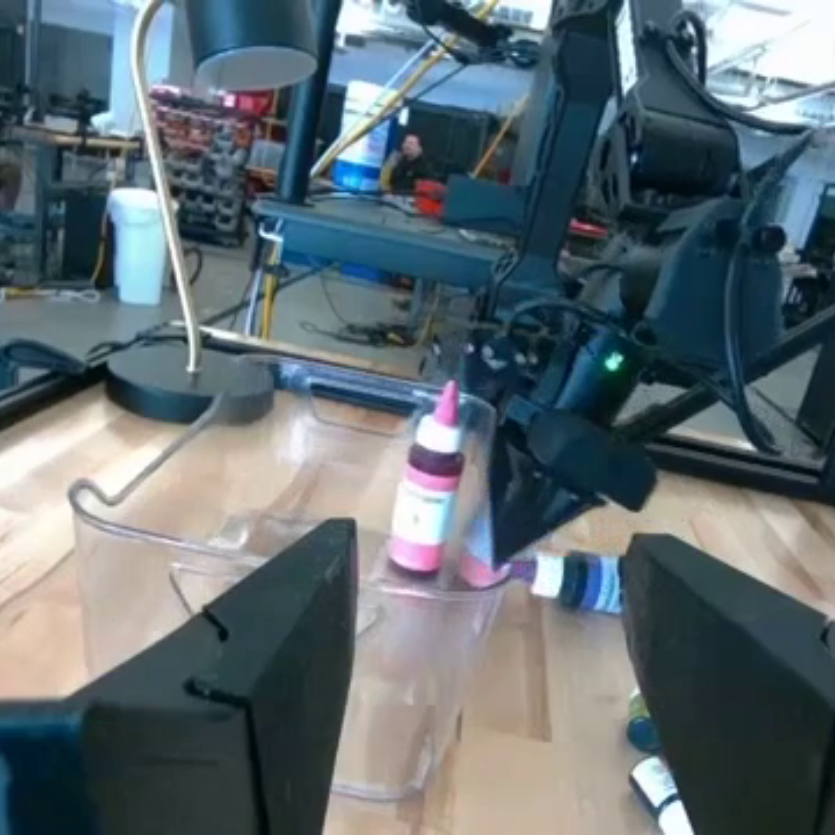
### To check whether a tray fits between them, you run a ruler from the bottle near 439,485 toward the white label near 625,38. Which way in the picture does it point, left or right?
right

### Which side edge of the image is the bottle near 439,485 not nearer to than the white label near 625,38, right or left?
right

